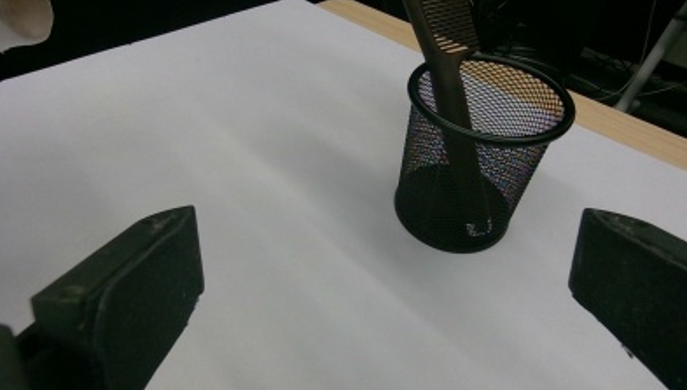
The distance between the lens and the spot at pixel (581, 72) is 1.656 m.
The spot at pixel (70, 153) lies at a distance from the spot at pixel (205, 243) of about 0.158 m.
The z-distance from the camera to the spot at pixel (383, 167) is 0.309 m.
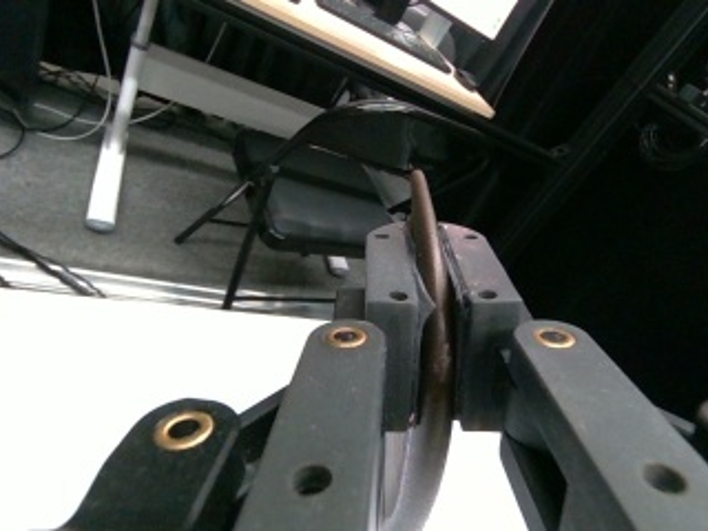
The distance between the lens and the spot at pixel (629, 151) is 1.220 m.
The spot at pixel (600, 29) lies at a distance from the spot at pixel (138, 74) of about 1.237 m.
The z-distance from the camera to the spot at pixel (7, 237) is 1.184 m.
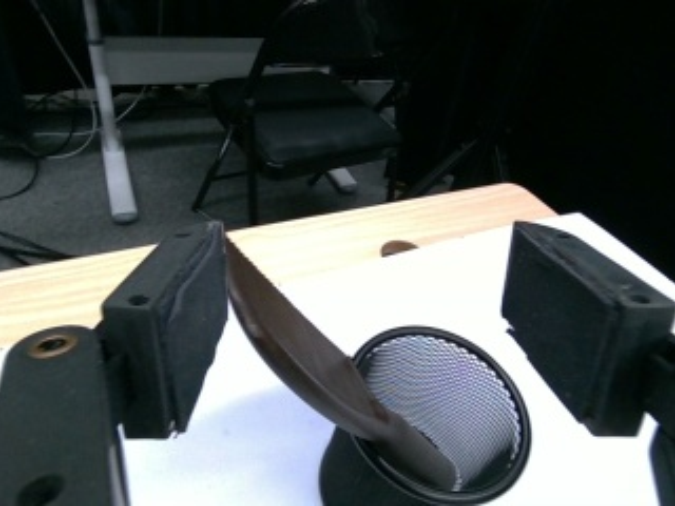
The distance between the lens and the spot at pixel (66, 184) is 1.418 m.
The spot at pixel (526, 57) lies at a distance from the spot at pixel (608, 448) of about 1.164 m.
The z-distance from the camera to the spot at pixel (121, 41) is 1.369 m.
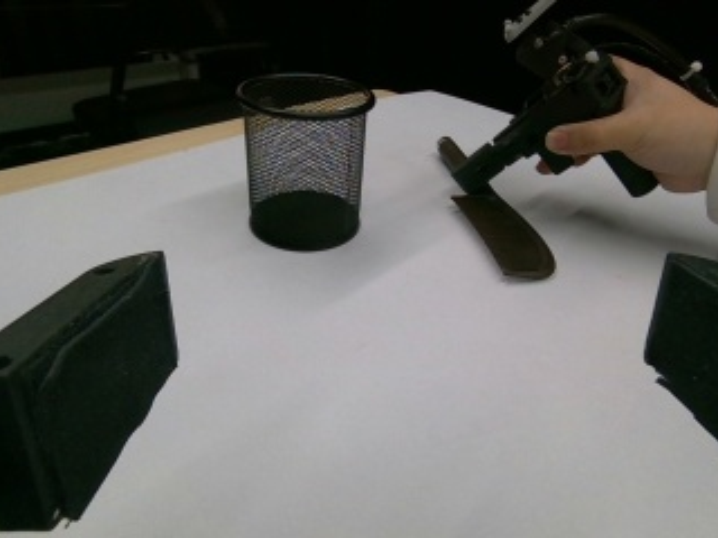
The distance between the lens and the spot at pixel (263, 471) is 0.206 m.
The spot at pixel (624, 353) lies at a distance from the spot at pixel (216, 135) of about 0.469 m.
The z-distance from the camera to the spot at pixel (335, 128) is 0.298 m.
